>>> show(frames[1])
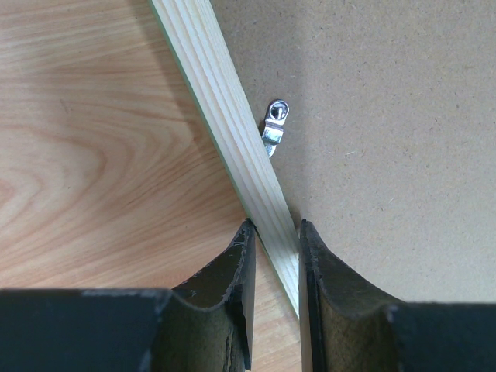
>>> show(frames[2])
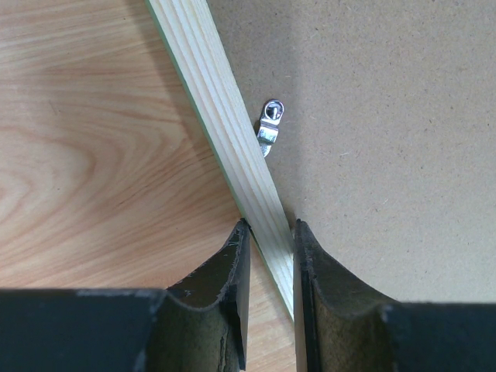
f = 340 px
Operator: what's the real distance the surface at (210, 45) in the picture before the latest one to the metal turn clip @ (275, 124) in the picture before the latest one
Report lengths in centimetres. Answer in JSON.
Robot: {"estimate_cm": 3.7}
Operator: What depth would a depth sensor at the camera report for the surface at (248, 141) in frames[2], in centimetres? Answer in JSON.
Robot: {"estimate_cm": 13.0}
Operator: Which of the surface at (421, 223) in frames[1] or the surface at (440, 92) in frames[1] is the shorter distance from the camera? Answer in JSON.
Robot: {"estimate": "surface at (440, 92) in frames[1]"}
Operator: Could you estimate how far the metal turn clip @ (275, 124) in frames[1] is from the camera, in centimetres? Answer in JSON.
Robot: {"estimate_cm": 13.1}
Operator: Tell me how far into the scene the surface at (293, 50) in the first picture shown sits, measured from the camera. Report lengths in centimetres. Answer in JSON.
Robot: {"estimate_cm": 12.2}
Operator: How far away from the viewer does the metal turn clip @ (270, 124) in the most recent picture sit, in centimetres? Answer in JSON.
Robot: {"estimate_cm": 13.1}
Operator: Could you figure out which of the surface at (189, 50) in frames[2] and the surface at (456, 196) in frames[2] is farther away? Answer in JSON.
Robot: {"estimate": "surface at (456, 196) in frames[2]"}
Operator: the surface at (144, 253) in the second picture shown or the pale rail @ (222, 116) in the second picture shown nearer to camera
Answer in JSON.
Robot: {"estimate": "pale rail @ (222, 116) in the second picture shown"}
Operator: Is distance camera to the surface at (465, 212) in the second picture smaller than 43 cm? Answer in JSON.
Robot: {"estimate": true}
